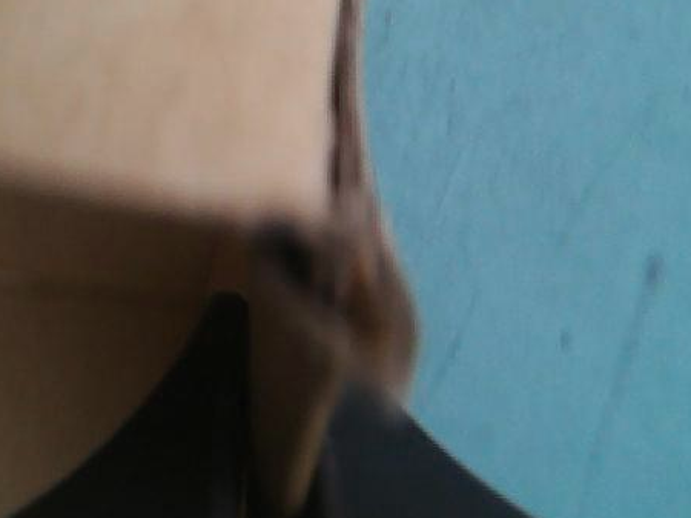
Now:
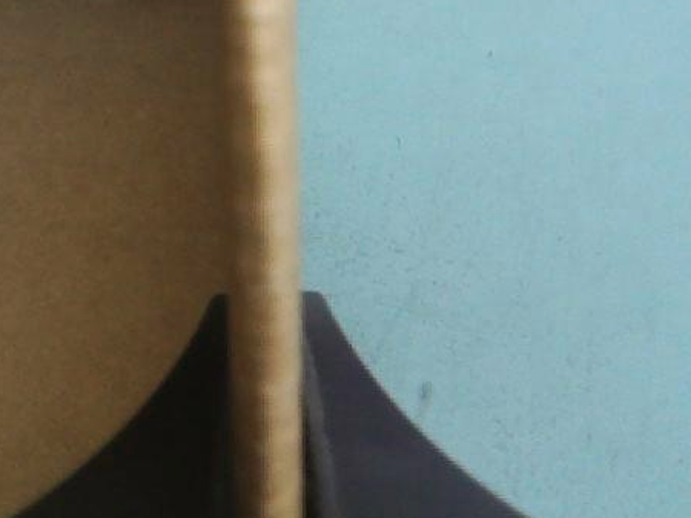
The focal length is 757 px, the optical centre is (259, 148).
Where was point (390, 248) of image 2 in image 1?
[662, 11]
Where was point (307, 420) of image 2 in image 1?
on the gripper
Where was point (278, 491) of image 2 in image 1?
moved
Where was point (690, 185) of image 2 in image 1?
out of view
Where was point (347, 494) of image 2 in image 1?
on the gripper
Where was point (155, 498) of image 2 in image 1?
on the gripper
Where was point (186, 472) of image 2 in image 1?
on the gripper
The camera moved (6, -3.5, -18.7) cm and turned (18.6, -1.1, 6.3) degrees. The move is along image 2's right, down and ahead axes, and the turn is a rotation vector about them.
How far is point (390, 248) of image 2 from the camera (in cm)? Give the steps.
Match in image 1: (662, 11)
Lens distortion: small
With the camera's turn undone = (662, 11) rotated by (-18.6, 1.1, -6.3) degrees = (671, 214)
Disparity in x = 671 - 390 = 281 px
Pixels from centre = 671 - 259 = 412 px
Depth = (focal length · move right - pixels from centre · move ahead) / disparity = (757 · 6 - 412 · (-18.7)) / 281 = (4542 - (-7704.4)) / 281 = 12246.4 / 281 = 43.6 cm
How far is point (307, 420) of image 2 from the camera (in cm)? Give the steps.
Match in image 1: it moves with the camera, so can't triangulate
Depth ≈ 8.3 cm
